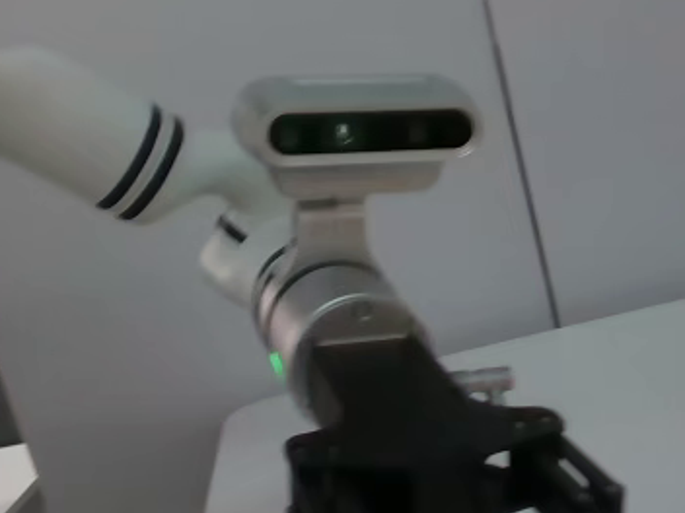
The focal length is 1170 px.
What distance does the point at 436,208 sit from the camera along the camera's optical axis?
877 mm

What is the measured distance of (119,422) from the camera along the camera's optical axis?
0.898 m

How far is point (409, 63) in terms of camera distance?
0.850 m

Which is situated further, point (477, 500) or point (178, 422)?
point (178, 422)

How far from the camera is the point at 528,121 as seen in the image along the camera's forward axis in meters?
0.862

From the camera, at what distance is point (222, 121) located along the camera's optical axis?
0.852 metres

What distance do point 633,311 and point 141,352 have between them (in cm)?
36.6

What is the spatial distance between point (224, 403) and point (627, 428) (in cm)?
33.2

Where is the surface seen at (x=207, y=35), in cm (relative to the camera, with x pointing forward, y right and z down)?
(83.4, -9.5, -15.5)

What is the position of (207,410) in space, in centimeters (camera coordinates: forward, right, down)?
(89.6, -10.1, 11.6)

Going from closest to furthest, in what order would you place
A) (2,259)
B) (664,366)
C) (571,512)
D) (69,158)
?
(571,512), (69,158), (664,366), (2,259)

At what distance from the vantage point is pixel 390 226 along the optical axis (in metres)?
0.878

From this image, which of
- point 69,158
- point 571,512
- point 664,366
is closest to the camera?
point 571,512

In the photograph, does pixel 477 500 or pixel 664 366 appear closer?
pixel 477 500

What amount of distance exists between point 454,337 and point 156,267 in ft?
0.750

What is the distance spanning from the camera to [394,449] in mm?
403

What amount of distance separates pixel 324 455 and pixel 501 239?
1.642ft

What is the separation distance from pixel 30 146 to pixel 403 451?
22.4 centimetres

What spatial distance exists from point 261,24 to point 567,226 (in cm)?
27.2

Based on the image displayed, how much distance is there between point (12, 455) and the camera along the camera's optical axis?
1.624 metres

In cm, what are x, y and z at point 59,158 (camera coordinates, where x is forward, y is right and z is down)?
(52.3, -12.3, -4.3)

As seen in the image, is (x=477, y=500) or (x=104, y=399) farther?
(x=104, y=399)

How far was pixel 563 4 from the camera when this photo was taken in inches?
33.07
